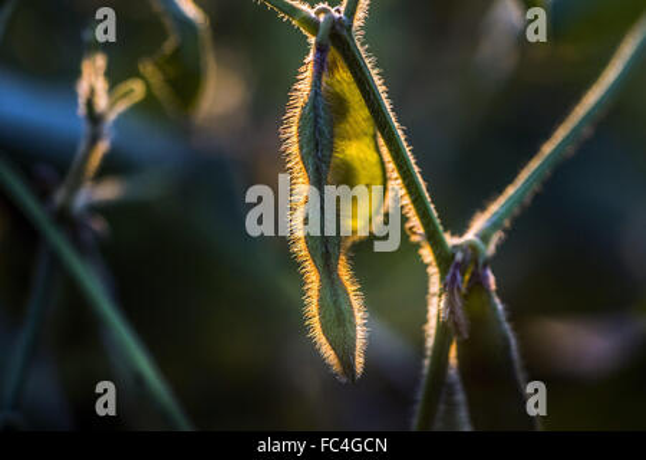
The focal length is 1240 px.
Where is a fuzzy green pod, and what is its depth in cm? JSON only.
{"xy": [317, 166], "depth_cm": 17.2}
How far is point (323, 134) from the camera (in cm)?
17.3
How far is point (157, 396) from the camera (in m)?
0.22
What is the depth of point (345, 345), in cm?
16.9
